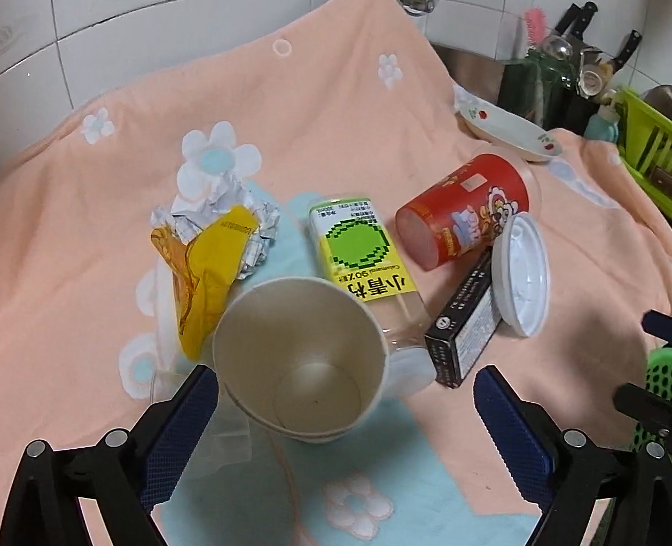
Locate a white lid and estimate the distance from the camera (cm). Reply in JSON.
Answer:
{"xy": [520, 274], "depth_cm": 22.4}

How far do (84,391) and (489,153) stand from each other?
390 mm

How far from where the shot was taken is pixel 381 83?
37.1 centimetres

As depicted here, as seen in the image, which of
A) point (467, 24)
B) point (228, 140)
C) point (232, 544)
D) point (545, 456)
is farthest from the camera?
point (467, 24)

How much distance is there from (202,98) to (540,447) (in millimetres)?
381

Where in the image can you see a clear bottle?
(365,263)

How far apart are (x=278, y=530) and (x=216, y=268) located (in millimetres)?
157

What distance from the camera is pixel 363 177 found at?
1.174 feet

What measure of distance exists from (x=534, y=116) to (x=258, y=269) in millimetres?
614

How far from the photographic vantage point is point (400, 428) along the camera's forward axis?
184 millimetres

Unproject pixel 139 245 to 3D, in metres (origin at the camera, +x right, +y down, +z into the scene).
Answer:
(-0.193, -0.027, 0.282)

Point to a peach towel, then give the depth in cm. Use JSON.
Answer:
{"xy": [76, 252], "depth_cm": 24.6}

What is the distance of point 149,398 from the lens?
0.623ft

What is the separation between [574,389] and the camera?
0.192 meters

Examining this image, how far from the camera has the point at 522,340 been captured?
22.3 centimetres

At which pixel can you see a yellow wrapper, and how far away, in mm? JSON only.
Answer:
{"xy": [207, 274], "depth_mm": 182}

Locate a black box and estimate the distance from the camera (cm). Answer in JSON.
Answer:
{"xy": [461, 330], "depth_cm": 18.4}

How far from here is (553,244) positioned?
0.291m

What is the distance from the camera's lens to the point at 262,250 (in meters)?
0.249

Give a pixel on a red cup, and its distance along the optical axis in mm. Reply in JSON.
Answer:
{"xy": [466, 210], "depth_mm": 234}

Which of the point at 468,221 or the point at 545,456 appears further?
the point at 468,221

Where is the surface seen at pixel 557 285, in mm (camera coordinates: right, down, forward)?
(206, 11, 257)

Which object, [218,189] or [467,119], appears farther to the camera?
[467,119]
